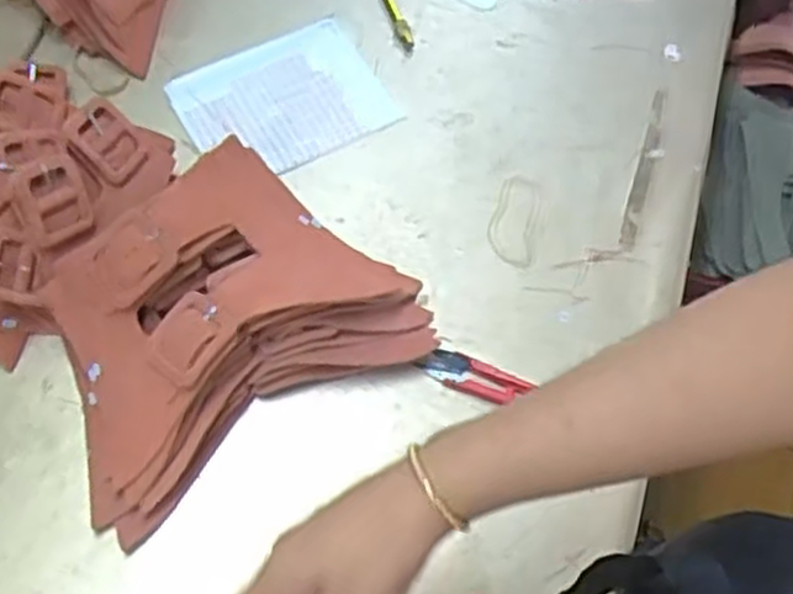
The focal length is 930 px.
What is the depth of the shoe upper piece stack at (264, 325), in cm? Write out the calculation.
Edges: (90, 504), (420, 282)
Real size ≈ 25.5 cm
Size in the image = √((420 - 90)² + (504 - 282)²) = 398 px
Distance from the camera = focal length · real size / size in the image = 930 · 25.5 / 398 = 59.6 cm
